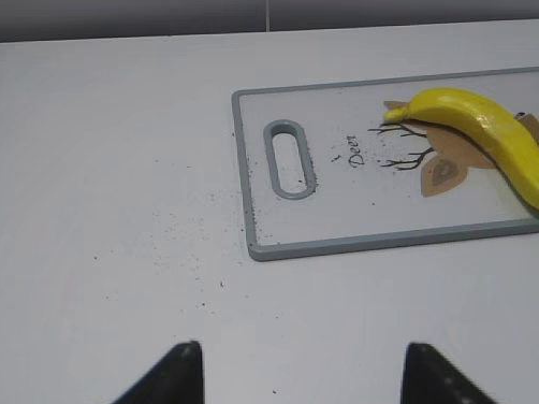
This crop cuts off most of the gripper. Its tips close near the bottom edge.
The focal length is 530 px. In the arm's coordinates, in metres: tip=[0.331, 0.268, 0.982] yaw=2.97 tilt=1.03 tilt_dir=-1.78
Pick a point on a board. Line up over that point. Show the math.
Board: at (376, 230)
Where the gripper would land: below the image
Gap right in the image ~ 0.079 m
Gap up in the image ~ 0.233 m
Image right, in the arm's axes = (cos(yaw), sin(yaw)) = (cos(2.97), sin(2.97)) = (-0.985, 0.171)
Image up, in the arm's axes = (-sin(yaw), cos(yaw)) = (-0.171, -0.985)
Move = gap right * image right + gap up * image up = 0.079 * (-0.985, 0.171) + 0.233 * (-0.171, -0.985) = (-0.118, -0.216) m
Goal = tip + move = (0.331, 0.268) + (-0.118, -0.216) = (0.213, 0.052) m
Length of the move = sqrt((-0.118)**2 + (-0.216)**2) = 0.246 m
Already lined up (within 0.02 m)? 0.246 >= 0.02, so no
